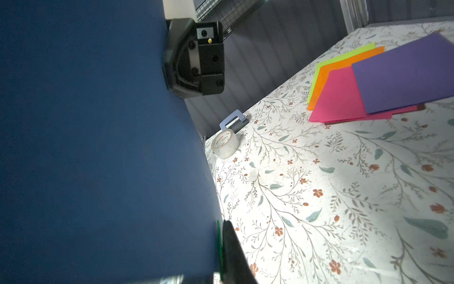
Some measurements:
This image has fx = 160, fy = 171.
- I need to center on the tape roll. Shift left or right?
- right
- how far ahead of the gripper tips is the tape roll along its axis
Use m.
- about 0.418 m
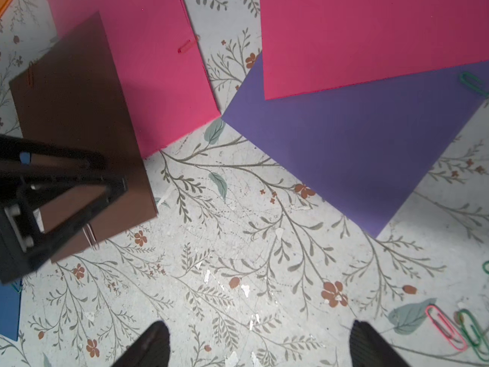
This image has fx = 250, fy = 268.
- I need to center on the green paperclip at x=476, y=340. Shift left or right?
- right
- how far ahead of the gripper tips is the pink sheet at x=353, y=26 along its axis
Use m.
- about 0.151 m
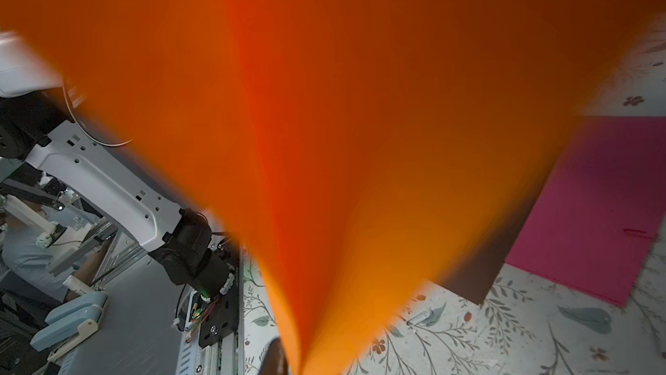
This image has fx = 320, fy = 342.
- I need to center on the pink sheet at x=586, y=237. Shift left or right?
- right
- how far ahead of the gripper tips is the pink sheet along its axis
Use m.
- about 0.179 m
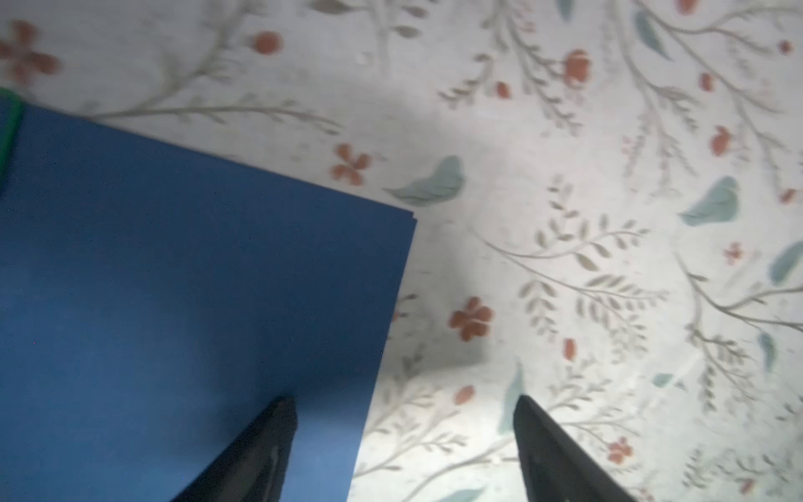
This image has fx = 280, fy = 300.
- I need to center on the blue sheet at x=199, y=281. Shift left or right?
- left
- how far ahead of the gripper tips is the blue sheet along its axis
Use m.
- about 0.010 m
